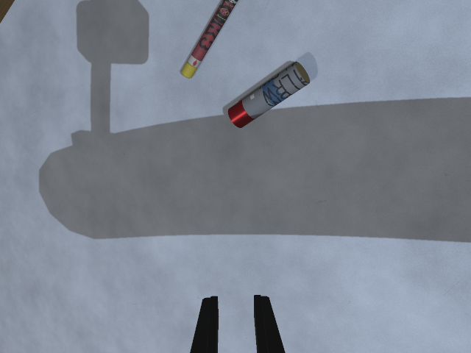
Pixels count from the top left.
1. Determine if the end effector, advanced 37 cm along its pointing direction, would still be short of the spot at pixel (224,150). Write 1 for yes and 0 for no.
0
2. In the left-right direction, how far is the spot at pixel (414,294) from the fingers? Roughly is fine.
13 cm right
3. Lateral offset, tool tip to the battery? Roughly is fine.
3 cm right
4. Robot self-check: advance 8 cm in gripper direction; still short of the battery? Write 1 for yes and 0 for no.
1
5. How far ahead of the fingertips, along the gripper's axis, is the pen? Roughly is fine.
23 cm
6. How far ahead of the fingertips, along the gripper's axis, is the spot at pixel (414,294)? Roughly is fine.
12 cm
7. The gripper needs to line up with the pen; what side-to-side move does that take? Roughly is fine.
2 cm left
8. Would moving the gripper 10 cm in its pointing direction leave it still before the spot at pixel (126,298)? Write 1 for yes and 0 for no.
1
